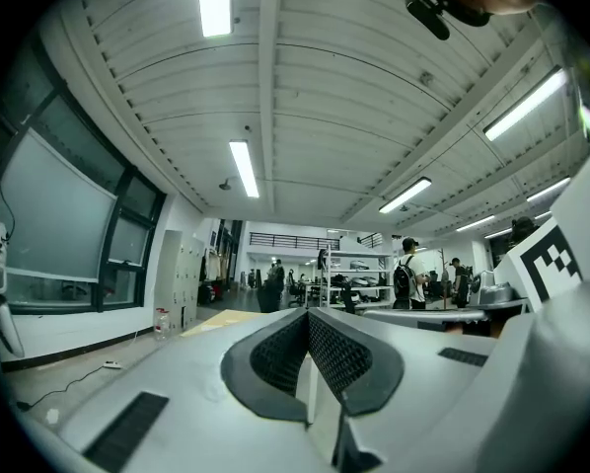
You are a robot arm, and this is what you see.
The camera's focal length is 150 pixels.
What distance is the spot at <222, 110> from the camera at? 126 centimetres
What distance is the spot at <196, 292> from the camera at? 281 centimetres
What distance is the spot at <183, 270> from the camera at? 235 centimetres
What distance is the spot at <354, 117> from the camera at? 127 centimetres
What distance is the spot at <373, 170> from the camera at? 204 centimetres
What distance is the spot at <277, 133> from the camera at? 160 centimetres
